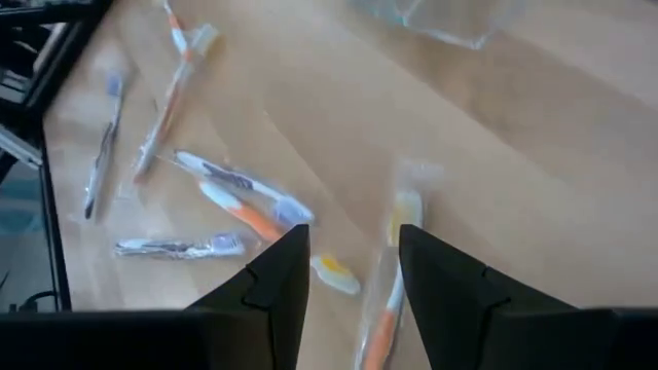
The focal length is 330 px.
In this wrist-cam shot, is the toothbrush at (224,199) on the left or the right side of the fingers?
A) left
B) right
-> A)
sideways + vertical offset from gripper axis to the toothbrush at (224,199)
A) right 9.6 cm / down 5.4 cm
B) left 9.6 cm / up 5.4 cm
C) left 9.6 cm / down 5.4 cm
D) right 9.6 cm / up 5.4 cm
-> C)
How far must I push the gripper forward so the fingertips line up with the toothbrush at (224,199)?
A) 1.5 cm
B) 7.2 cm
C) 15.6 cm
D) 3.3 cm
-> C)
